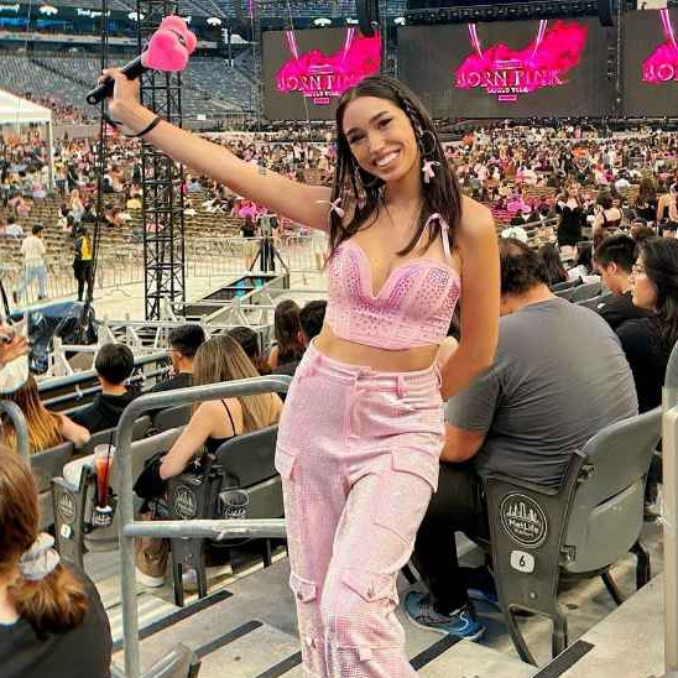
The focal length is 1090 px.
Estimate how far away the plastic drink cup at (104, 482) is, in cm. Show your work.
Edges: (103, 444), (101, 511)
True span: about 19.4 cm
Span in pixels = sqrt((103 - 101)^2 + (511 - 444)^2) = 67 px
Depth = focal length * true span / span in pixels = 1090 * 19.4 / 67 = 315.6 cm
